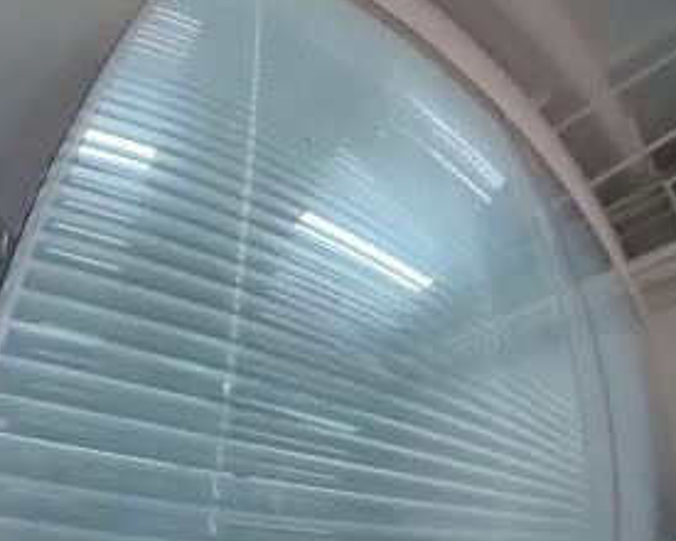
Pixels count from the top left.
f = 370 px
**Looking at this photo, what's the depth of the surface at (x=11, y=458)?**
10.8 centimeters.

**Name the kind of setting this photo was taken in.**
Indoors, by a glass panel

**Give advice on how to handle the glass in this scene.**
Touch it gently and avoid knocking the gripper against it, since it could crack or scratch.

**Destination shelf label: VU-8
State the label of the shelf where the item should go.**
VU-8

**The surface at (x=360, y=129) further away than the blinds at (x=325, y=399)? True or false?**
True.

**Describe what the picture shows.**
A tilted, distorted view of a large glass panel with horizontal slatted blinds behind it, bright light reflections on the glass, and a pale ceiling area at the upper right.

